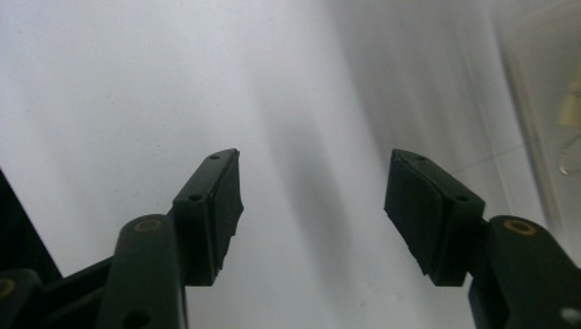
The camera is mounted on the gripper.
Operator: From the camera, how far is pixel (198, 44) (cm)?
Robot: Maybe 14.5cm.
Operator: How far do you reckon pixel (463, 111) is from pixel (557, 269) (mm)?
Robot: 108mm
